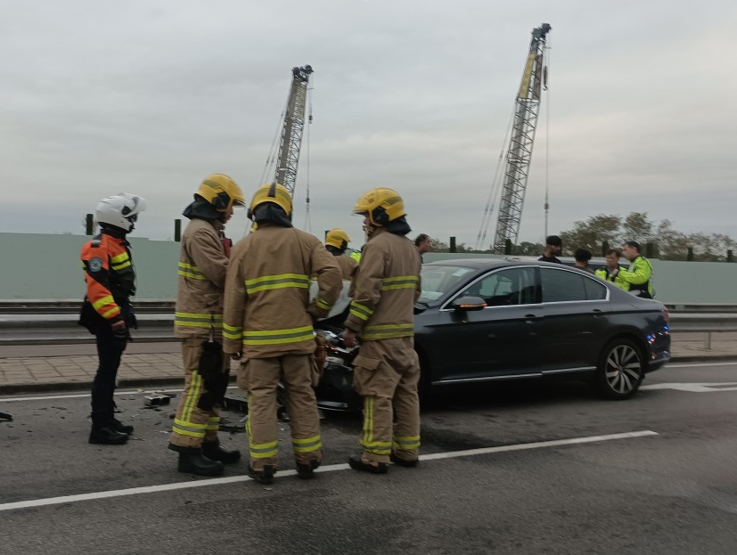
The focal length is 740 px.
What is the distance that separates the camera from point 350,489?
16.4 ft

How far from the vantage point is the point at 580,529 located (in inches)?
171

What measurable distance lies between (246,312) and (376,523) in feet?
5.38

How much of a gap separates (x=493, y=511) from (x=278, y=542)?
1.40 meters

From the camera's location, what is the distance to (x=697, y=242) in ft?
142

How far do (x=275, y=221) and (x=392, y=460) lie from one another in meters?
2.07

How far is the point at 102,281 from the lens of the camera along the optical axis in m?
5.80

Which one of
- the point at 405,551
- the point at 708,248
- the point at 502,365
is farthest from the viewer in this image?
the point at 708,248

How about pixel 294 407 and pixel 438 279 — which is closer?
pixel 294 407

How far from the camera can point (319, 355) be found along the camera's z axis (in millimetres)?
5409

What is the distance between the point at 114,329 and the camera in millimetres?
5782

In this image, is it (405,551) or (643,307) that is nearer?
(405,551)

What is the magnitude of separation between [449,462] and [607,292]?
392 cm

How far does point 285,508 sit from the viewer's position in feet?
15.0

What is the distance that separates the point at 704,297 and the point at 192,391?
2653 centimetres

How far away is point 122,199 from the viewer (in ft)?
19.6

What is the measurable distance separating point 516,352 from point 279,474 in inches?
133

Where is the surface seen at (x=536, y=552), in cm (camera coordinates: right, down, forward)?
(89, 146, 397)

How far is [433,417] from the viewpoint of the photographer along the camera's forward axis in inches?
291

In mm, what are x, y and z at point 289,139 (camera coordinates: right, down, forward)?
(-6366, -11071, 59165)

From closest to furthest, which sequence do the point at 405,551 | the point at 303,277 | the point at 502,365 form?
1. the point at 405,551
2. the point at 303,277
3. the point at 502,365

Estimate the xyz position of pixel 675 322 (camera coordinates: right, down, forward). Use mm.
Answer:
(5015, 744, 12197)

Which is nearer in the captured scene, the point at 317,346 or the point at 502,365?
the point at 317,346
